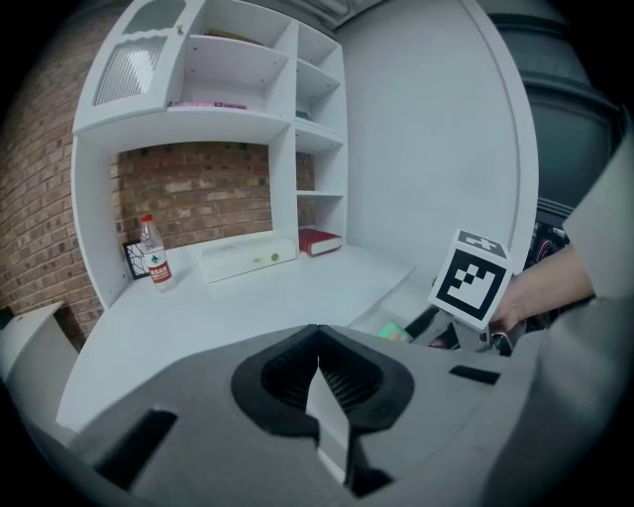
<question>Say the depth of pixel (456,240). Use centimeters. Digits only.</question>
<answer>10.9</answer>
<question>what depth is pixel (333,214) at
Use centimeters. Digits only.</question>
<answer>75.5</answer>
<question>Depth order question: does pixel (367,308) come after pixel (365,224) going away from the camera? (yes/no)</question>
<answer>No</answer>
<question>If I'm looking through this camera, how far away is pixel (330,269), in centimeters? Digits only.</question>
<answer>48.8</answer>
